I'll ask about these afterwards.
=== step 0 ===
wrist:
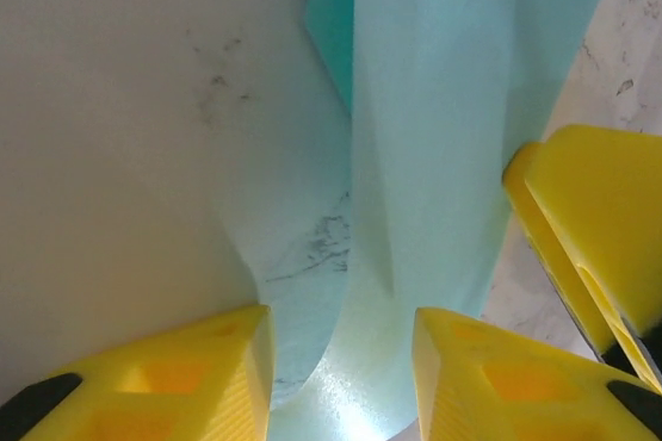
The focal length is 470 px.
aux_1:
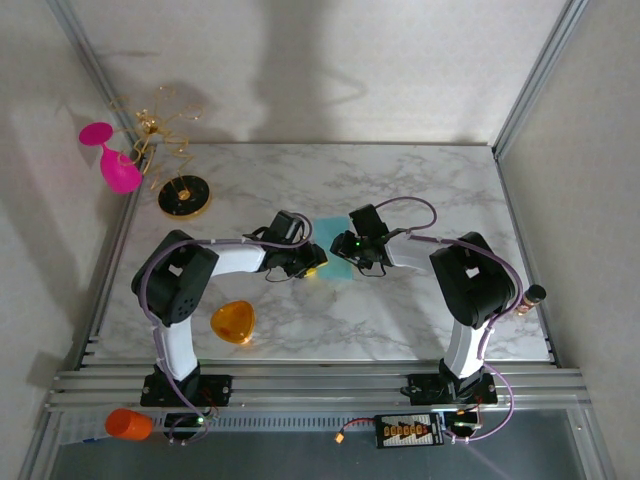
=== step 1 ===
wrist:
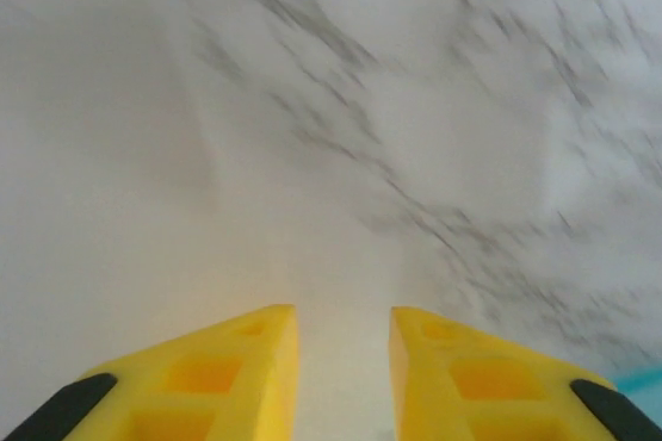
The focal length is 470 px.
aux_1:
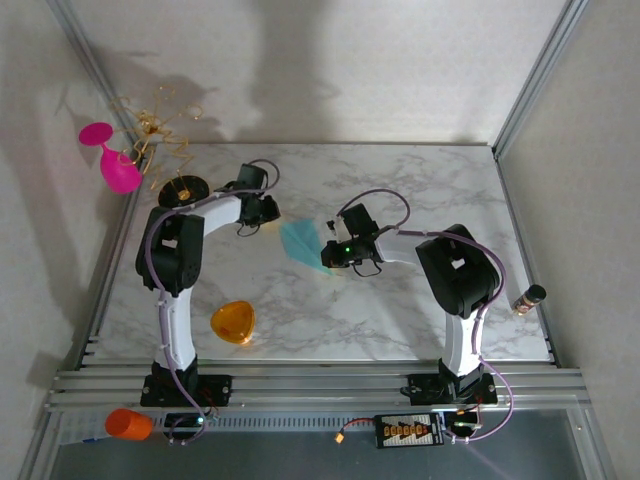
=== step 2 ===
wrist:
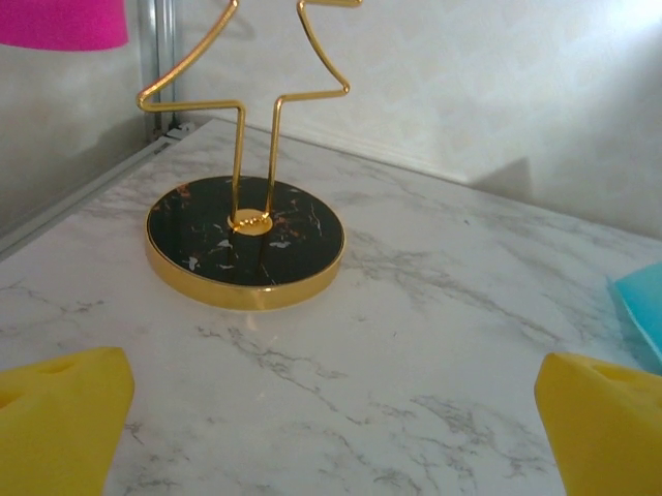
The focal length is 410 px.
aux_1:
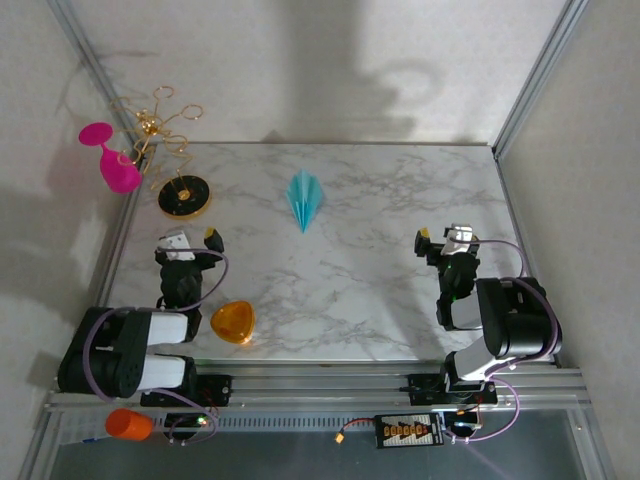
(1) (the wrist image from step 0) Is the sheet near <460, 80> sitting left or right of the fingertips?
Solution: right
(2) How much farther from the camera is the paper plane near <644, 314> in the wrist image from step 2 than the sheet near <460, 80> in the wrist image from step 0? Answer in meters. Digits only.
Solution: 0.220
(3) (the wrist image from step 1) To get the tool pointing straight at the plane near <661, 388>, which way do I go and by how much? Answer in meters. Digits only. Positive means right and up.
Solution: 0.097, -0.051
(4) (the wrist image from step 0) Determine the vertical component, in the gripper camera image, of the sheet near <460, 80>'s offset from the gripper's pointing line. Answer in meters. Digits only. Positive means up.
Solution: 0.042
